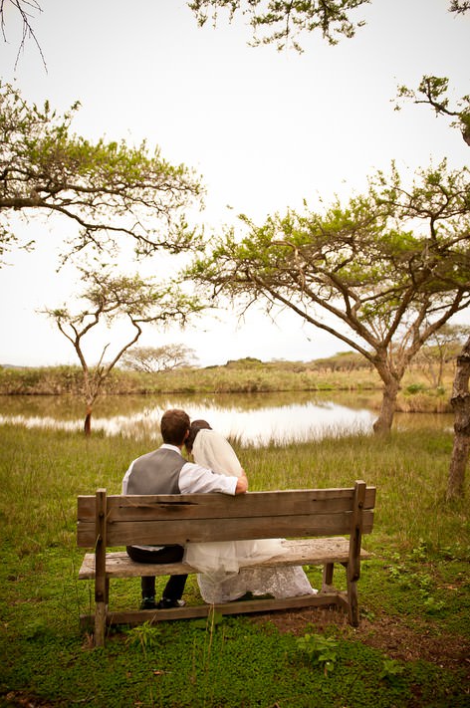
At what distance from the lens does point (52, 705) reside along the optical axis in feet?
8.27

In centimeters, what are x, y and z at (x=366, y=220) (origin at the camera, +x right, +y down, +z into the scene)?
(326, -330, 1114)

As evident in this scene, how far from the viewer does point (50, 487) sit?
7.41 m

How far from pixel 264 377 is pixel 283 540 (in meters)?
40.2

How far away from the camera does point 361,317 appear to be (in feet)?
50.1

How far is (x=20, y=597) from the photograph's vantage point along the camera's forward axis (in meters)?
3.97

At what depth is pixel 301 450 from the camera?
11.2 meters

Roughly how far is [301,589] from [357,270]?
10727 millimetres

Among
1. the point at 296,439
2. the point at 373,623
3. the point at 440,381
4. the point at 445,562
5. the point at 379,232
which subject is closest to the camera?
the point at 373,623

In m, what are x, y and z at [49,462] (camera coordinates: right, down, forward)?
(-3.78, 2.21, 9.16)

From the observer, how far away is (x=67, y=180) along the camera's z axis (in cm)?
940

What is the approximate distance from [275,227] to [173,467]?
960 centimetres

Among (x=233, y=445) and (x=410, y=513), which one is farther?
(x=233, y=445)

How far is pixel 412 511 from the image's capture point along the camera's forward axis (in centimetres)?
634

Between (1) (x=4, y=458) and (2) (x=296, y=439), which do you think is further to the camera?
(2) (x=296, y=439)

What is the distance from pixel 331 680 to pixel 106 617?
5.15 ft

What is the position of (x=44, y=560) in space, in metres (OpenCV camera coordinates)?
(-2.06, 2.23, 4.88)

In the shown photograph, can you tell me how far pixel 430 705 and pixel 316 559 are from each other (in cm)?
114

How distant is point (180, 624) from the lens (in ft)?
11.1

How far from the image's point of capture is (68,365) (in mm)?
32250

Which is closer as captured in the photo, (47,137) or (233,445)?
(47,137)

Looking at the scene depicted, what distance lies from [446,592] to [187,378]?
3844 cm

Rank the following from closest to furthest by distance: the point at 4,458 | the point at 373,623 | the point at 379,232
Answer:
the point at 373,623 → the point at 4,458 → the point at 379,232
